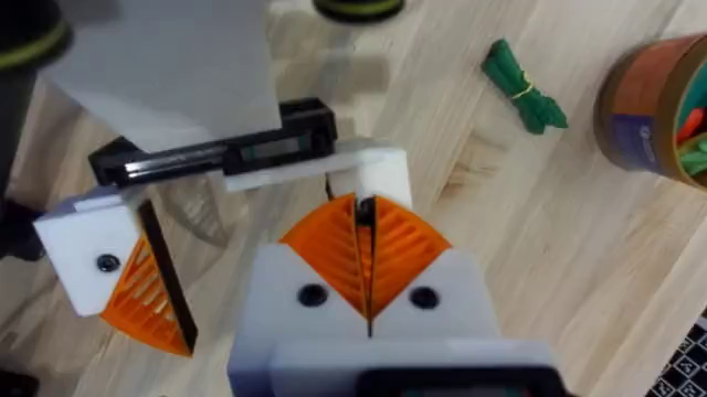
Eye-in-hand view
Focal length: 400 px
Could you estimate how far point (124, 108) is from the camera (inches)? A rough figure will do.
around 5 inches

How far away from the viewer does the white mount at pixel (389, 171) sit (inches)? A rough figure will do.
around 8 inches

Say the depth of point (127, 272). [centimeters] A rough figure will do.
around 20 centimeters

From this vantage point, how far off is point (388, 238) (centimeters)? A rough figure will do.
around 17 centimeters

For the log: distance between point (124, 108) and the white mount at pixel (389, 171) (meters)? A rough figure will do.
around 0.12 meters

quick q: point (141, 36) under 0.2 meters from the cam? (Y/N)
Y

